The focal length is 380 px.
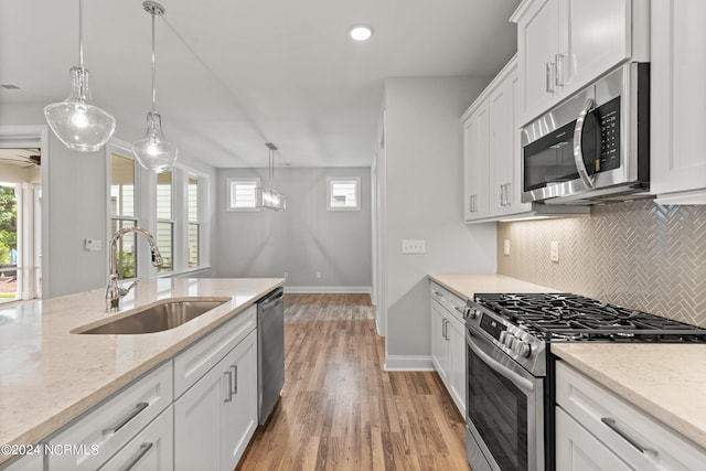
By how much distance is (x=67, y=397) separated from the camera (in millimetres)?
820

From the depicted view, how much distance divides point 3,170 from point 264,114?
3.29 metres

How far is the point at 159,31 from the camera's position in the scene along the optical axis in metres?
2.68

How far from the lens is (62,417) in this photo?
0.76 meters

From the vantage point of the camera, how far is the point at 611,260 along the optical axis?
1.93 meters

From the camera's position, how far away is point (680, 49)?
3.72 feet

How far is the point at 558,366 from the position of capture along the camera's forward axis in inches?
48.6

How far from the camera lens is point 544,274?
2.62 m

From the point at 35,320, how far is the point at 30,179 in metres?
4.48

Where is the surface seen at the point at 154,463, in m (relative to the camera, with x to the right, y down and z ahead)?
(-0.59, 0.68, 1.13)

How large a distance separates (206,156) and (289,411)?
218 inches

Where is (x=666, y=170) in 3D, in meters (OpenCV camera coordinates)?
(0.98, -0.20, 1.19)

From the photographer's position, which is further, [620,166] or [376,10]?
[376,10]

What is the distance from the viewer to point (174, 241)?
660 cm

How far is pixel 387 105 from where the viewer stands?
139 inches

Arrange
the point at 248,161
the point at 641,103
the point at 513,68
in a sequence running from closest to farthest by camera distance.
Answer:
the point at 641,103, the point at 513,68, the point at 248,161

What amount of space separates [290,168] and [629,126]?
727 cm

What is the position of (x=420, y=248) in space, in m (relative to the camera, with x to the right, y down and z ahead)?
(0.62, 0.12, 3.51)

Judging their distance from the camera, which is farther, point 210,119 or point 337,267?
point 337,267

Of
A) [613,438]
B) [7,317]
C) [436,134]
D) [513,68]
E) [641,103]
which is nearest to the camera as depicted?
[613,438]

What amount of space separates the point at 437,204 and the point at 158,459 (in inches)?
114

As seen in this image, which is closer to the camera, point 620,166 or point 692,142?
point 692,142

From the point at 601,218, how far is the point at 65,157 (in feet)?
16.2
